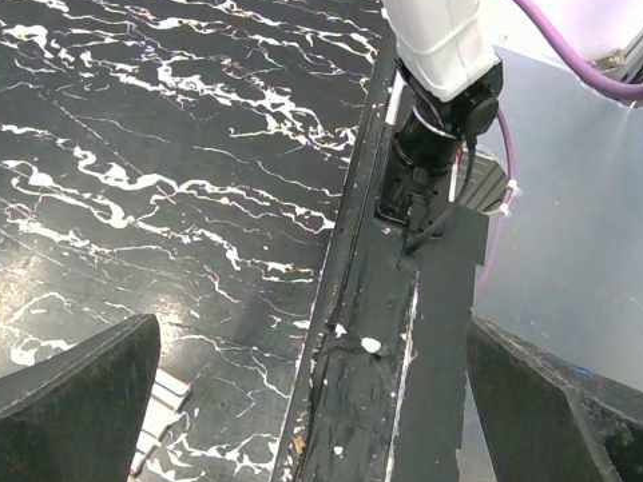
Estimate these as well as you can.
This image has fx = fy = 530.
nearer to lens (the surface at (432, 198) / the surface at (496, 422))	the surface at (496, 422)
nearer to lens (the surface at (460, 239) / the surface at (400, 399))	the surface at (400, 399)
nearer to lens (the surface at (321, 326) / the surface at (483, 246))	the surface at (321, 326)
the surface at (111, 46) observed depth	54.8cm
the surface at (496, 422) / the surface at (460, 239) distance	40.6cm
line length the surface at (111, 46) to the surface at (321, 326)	36.8cm
